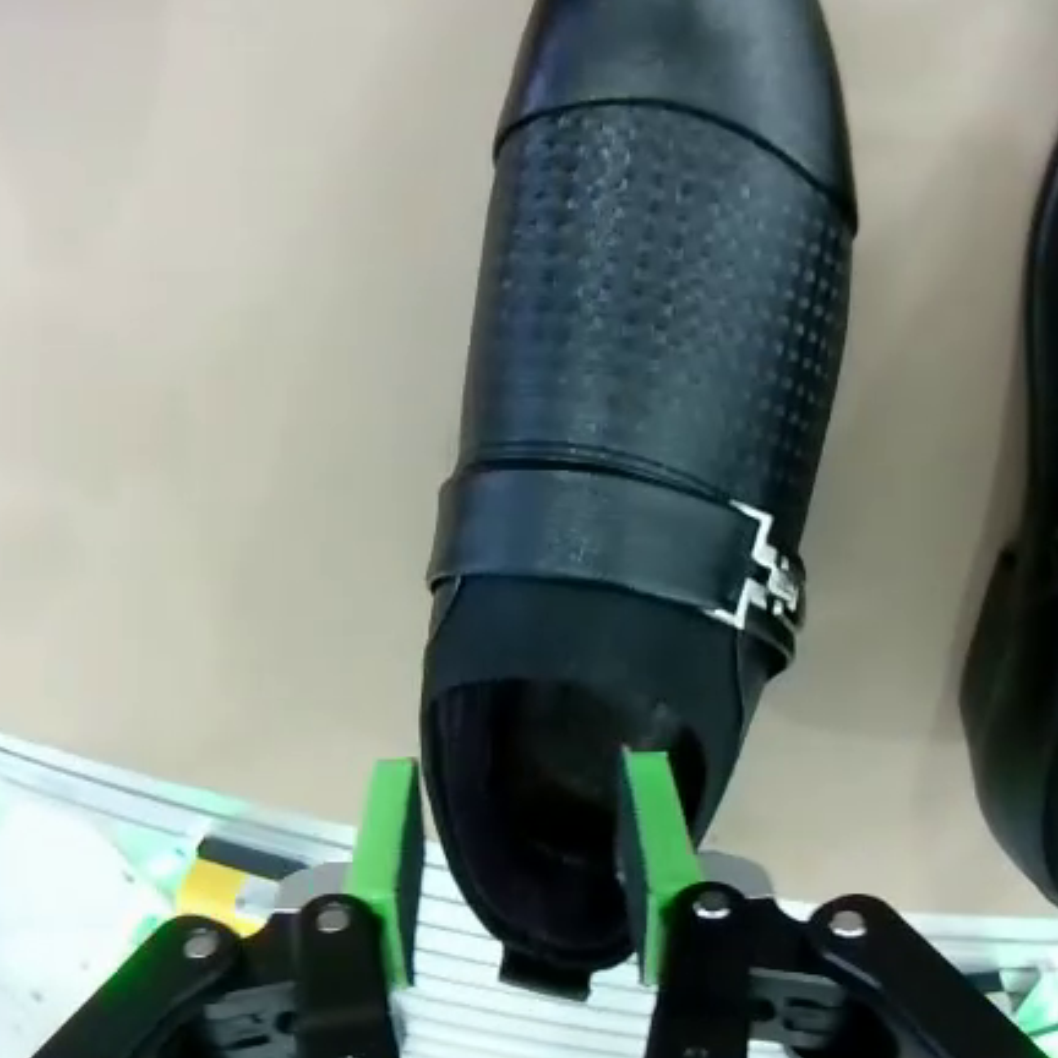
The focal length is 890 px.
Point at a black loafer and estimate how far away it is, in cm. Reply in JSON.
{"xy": [615, 576], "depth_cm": 16.2}
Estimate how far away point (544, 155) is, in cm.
17.1
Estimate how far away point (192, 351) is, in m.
0.249
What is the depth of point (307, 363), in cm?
24.5
